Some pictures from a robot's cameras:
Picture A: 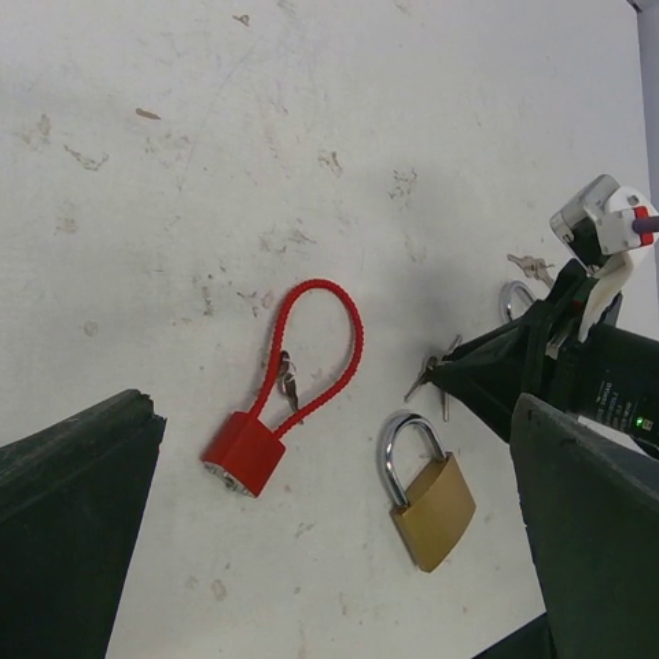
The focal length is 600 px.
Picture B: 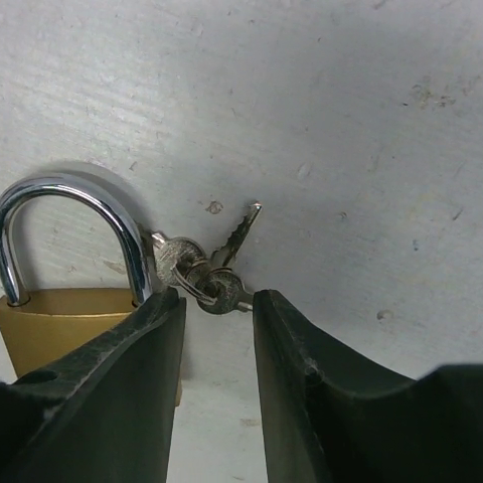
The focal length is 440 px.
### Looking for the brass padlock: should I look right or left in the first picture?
Right

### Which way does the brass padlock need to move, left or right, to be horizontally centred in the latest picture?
Right

